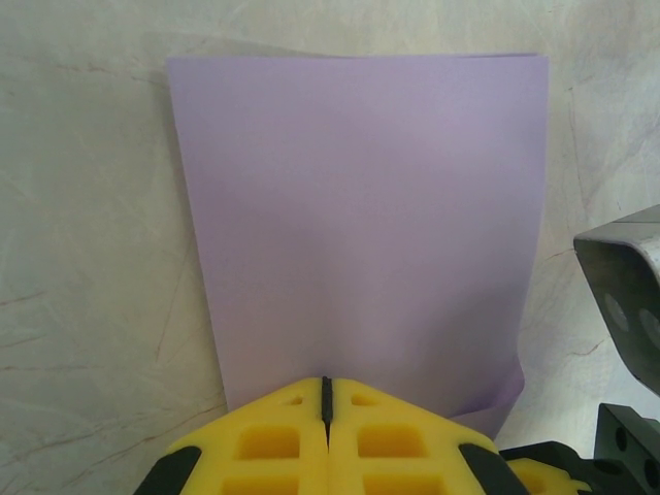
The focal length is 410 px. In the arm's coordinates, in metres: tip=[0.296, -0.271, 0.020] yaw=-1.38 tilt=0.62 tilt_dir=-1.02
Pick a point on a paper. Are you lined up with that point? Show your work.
Paper: at (365, 191)
Spot straight below the gripper: (321, 396)
Gap right in the picture ≈ 0.010 m
Gap up in the picture ≈ 0.047 m
Picture right, in the arm's axes = (cos(yaw), sin(yaw)) = (cos(-1.38), sin(-1.38)) = (0.190, -0.982)
Picture up, in the arm's axes = (-sin(yaw), cos(yaw)) = (0.982, 0.190)
Move = gap right × picture right + gap up × picture up = 0.010 × (0.190, -0.982) + 0.047 × (0.982, 0.190) = (0.048, -0.001) m
Goal = tip + move = (0.296, -0.271) + (0.048, -0.001) = (0.344, -0.272) m
Length of the move = √(0.048² + (-0.001)²) = 0.048 m
Lined up (within 0.02 m)? 0.048 ≥ 0.02, so no
